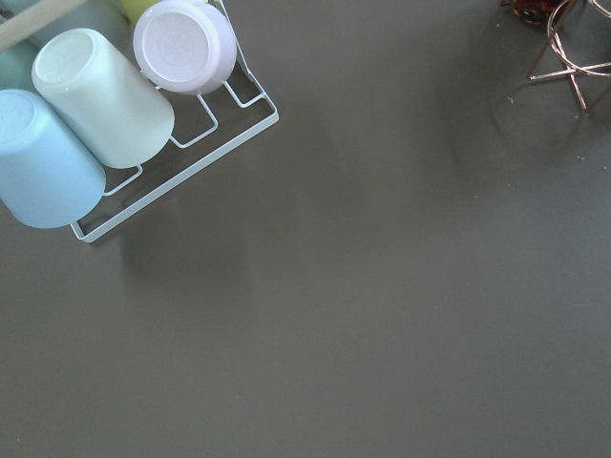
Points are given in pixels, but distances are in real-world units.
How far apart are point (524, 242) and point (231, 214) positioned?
0.268m

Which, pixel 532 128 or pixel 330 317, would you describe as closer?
pixel 330 317

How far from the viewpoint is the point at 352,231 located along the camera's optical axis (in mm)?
411

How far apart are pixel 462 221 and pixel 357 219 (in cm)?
9.4

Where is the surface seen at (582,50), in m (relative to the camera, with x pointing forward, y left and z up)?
(0.434, -0.272, 0.179)

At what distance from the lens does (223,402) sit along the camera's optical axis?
0.383m

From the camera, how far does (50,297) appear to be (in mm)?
426

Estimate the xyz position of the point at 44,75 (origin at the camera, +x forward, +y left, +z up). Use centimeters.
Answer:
(29.5, 17.4, 10.4)

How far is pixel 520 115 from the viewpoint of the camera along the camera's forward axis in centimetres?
42.3

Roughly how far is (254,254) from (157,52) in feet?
0.628

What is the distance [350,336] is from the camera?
386 mm

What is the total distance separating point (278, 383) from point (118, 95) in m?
0.260

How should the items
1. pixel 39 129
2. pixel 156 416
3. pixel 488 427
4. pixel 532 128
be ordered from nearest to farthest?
1. pixel 39 129
2. pixel 488 427
3. pixel 156 416
4. pixel 532 128

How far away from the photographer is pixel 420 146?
0.426 m

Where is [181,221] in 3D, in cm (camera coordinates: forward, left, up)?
(43.2, 12.1, 1.0)

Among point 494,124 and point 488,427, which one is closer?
point 488,427

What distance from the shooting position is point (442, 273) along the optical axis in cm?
39.2

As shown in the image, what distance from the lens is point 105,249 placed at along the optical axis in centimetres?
43.3

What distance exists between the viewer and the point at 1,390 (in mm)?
407

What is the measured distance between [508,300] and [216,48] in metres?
0.307

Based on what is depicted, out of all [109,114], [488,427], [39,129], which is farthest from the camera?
[488,427]
